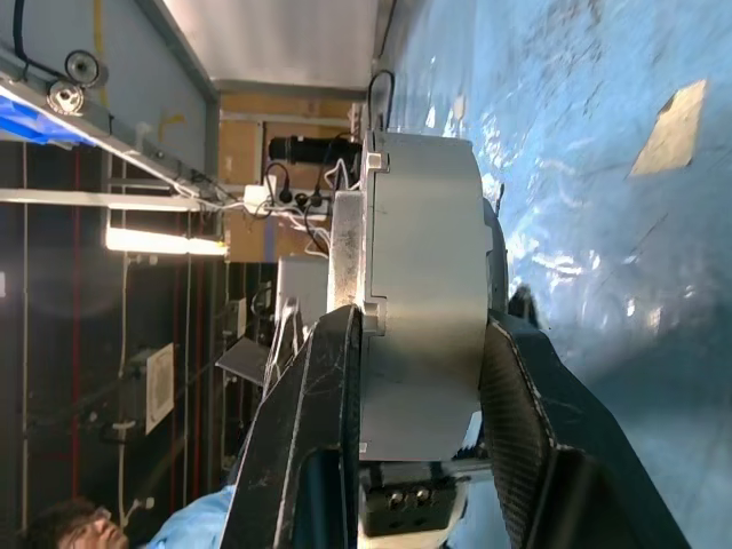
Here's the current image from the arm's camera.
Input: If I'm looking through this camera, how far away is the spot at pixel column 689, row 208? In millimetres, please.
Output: Maybe 119 mm.
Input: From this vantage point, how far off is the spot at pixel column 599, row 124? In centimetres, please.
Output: Close to 16.1 cm.
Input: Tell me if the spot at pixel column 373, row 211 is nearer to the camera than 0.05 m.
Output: no
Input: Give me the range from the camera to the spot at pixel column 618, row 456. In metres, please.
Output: Looks like 0.060 m.
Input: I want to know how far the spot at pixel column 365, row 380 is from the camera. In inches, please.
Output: Roughly 3.6 in.
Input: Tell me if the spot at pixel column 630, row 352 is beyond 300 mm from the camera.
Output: no
